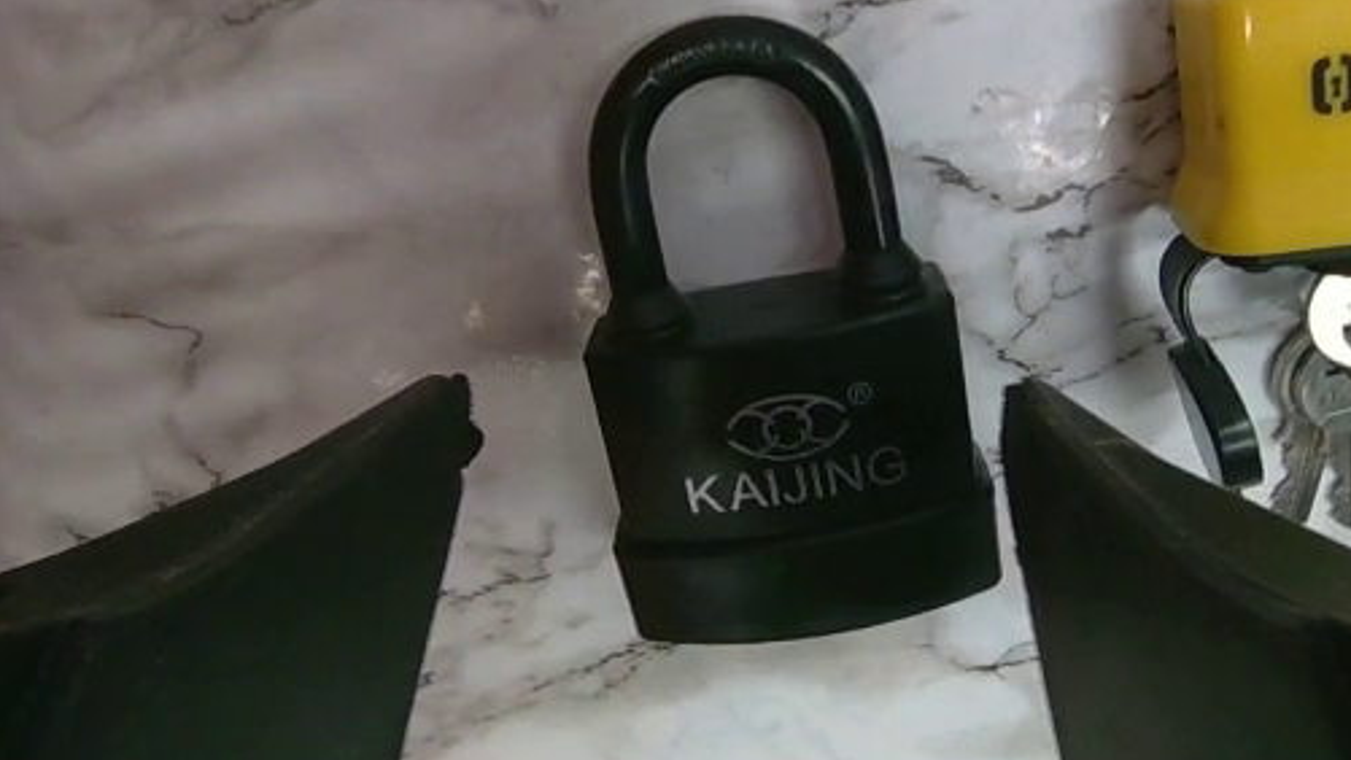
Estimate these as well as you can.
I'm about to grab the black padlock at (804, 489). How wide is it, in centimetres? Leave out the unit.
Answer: 5.1
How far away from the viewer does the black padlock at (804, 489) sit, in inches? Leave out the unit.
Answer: 5.8
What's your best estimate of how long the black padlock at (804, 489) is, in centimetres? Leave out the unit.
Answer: 8.9
